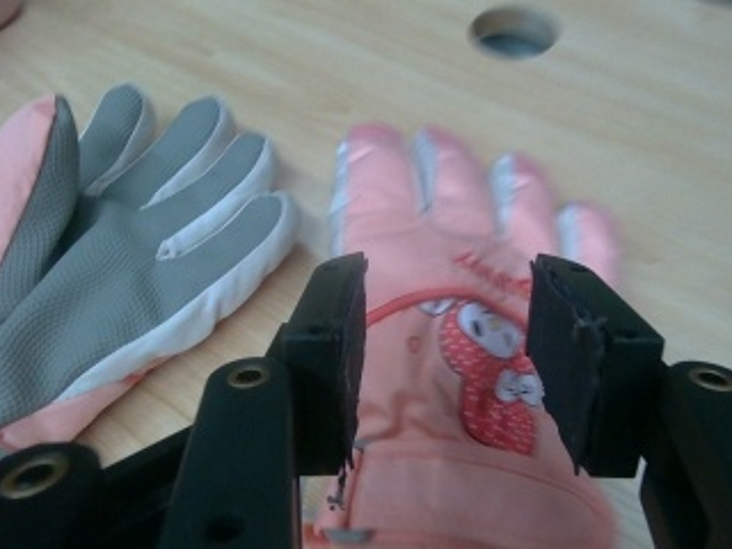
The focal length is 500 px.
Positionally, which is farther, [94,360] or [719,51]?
[719,51]

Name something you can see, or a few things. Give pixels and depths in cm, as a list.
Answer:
- owl-patterned glove (465, 378): 12.7 cm

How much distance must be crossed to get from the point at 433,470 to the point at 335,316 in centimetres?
5.9

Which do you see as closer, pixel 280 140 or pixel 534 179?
pixel 534 179

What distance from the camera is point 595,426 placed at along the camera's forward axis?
2.85 inches

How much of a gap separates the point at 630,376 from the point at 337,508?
0.254 feet

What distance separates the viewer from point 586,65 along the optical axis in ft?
0.843

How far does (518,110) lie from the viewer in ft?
0.802

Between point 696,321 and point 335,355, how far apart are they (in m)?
0.167

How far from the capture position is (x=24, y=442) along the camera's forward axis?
16.0 centimetres

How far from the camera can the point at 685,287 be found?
0.612 feet

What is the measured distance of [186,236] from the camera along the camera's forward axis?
19.4 centimetres

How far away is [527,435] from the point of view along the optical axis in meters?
0.102

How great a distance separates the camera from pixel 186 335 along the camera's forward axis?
0.592ft

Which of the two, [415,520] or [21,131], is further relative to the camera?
[21,131]

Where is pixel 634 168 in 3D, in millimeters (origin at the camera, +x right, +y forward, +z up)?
(123, 219, 49)

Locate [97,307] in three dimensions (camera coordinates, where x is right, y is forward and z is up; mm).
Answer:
(-91, 174, -11)
